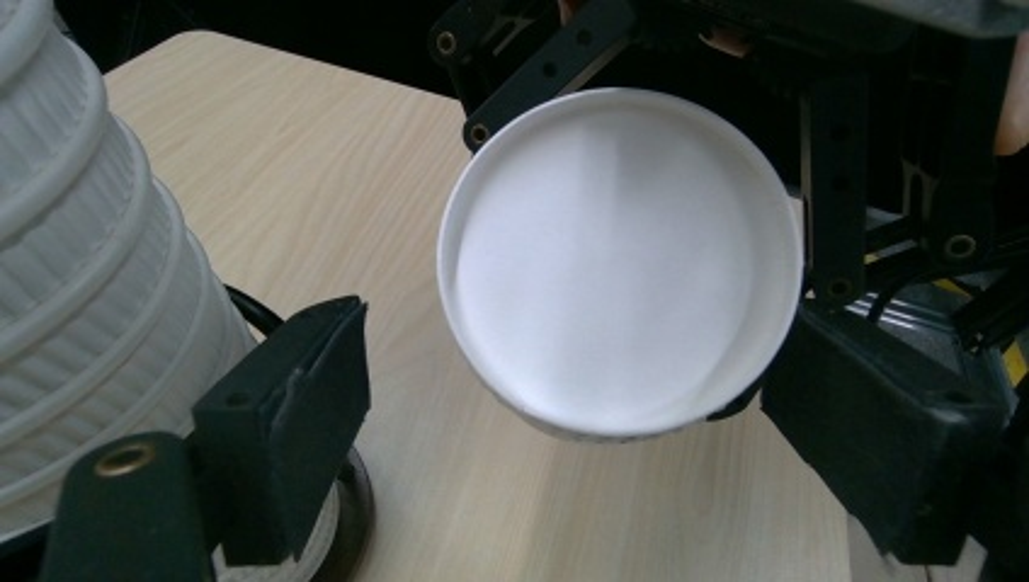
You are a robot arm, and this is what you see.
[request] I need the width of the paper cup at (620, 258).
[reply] A gripper closing on the paper cup at (620, 258) needs an opening of about 6.1 cm.
